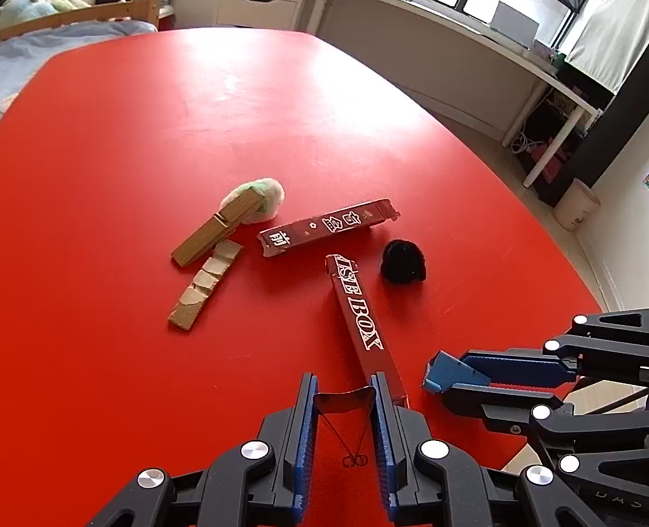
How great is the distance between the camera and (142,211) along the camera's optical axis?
0.609 ft

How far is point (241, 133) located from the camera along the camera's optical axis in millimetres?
265

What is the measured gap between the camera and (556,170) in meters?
1.40

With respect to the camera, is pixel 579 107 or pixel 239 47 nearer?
pixel 239 47

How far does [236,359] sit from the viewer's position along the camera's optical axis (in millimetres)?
143

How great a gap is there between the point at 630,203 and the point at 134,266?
1795 millimetres

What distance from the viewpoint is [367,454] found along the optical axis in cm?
12.7

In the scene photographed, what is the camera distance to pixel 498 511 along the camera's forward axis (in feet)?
0.18

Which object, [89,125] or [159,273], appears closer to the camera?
[159,273]

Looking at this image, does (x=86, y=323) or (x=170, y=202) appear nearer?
(x=86, y=323)

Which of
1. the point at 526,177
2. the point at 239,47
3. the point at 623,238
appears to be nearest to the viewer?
the point at 239,47

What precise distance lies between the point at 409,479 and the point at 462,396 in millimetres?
79

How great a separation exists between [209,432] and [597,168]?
1910mm

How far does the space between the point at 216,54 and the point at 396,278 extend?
416mm

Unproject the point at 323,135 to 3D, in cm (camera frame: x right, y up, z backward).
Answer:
(-0.2, 11.6, -29.3)

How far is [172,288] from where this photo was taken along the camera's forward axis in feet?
0.52

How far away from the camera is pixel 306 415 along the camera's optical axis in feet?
0.30

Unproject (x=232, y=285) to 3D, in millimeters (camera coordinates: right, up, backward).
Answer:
(-47, -10, -168)

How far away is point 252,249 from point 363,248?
68mm

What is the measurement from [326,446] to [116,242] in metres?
0.15

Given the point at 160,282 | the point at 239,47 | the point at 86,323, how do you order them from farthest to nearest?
the point at 239,47 → the point at 160,282 → the point at 86,323

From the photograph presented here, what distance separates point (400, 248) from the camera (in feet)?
0.62

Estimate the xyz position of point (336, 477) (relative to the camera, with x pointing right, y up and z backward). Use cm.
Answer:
(0.4, -8.6, -11.8)
